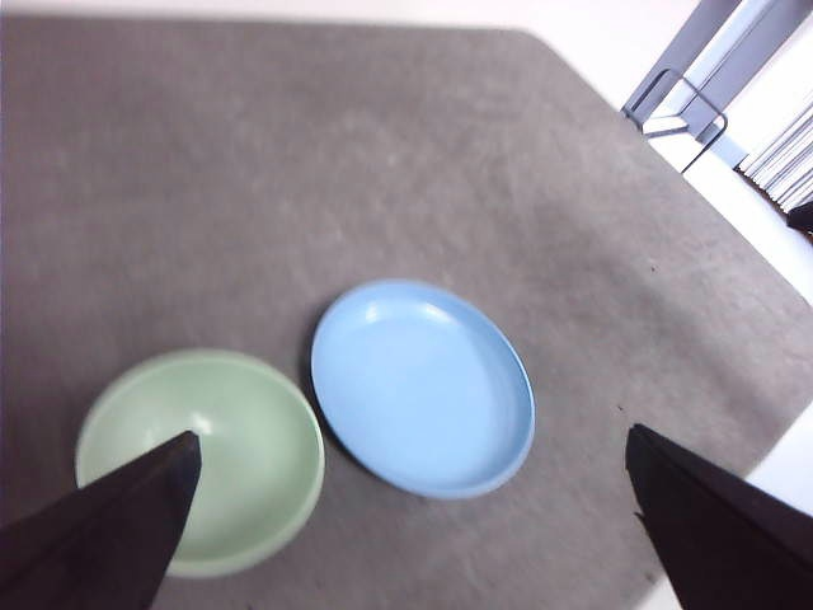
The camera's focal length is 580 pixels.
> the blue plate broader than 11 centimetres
Yes
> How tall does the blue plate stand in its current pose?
Its top is 2.2 centimetres up.
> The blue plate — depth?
Close to 49.1 centimetres.
